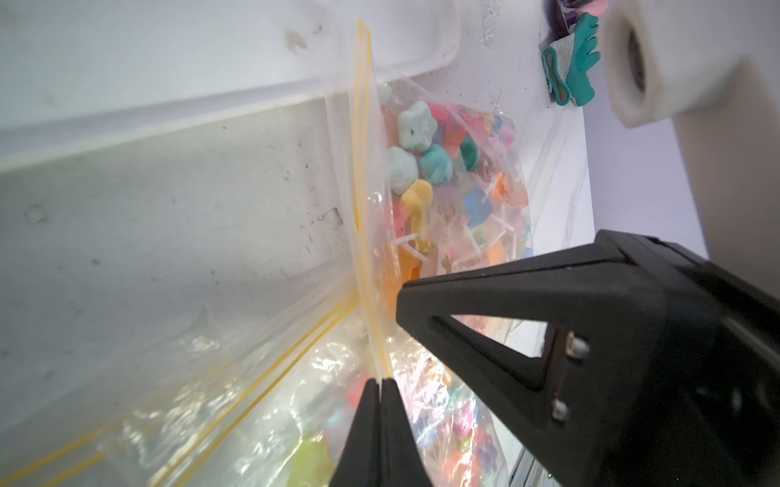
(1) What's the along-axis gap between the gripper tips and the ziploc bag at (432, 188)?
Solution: 8.2 cm.
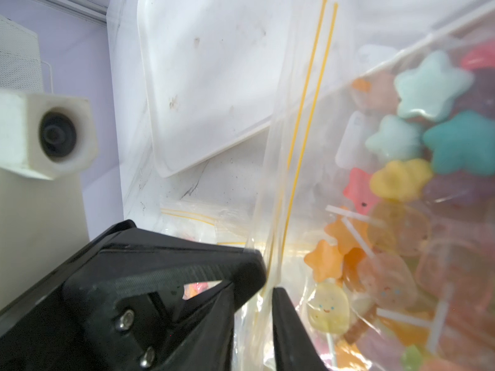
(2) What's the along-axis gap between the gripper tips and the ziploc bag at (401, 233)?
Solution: 1.1 cm.
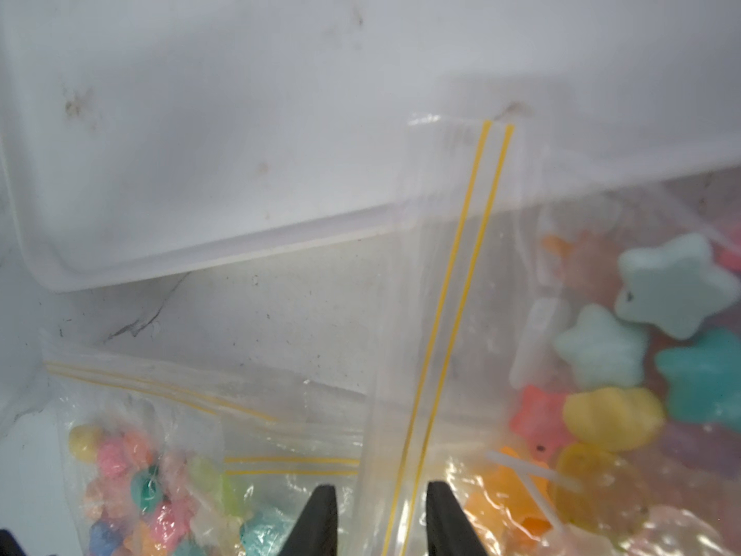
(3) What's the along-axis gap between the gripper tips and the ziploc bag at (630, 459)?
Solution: 0.6 cm.
